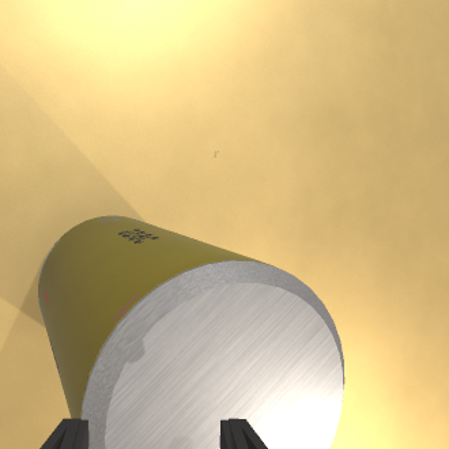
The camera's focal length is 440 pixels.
How far are the gripper fingertips from the can? (in cm)
=> 1.7 centimeters.
What's the move from fingertips to point 417,86, per gripper axis? (in cm)
=> 15.6 centimeters right, 7.5 centimeters up and 20.2 centimeters forward.
Relative to the gripper, how far over to the left or right is point 369,433? (in cm)
=> 13.3 centimeters right.
